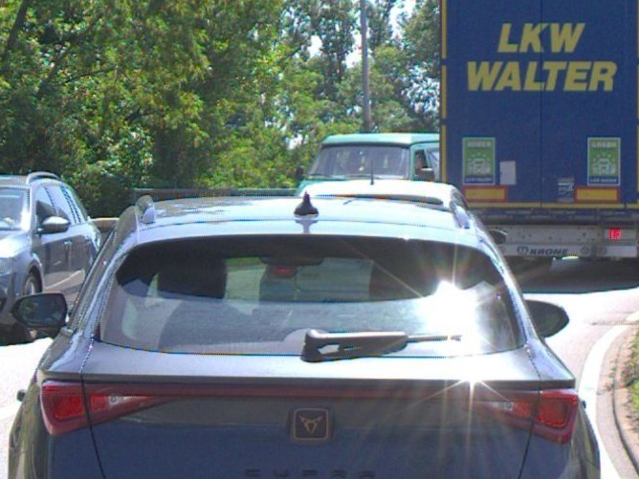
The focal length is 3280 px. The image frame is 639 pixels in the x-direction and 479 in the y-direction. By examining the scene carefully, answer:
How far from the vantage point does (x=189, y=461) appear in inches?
342

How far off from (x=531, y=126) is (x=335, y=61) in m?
26.7

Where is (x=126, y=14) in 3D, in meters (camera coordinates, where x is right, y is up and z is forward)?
(-3.12, 3.62, 53.10)

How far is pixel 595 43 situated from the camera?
40.3 m

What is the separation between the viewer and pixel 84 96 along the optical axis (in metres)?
53.0

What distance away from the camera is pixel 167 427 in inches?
341

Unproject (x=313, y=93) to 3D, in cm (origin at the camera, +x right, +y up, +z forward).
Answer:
(-12, 302, 6809)

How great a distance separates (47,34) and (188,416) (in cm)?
4548

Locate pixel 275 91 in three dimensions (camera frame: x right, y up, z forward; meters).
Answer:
(-0.92, 3.07, 68.15)

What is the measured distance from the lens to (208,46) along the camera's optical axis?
176 feet

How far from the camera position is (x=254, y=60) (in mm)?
58842

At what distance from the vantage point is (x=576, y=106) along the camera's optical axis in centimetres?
4042

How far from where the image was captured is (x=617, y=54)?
40285 millimetres

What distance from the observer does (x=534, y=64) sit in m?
40.5

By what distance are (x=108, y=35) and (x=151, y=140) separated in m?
8.69

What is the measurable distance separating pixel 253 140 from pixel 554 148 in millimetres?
19551
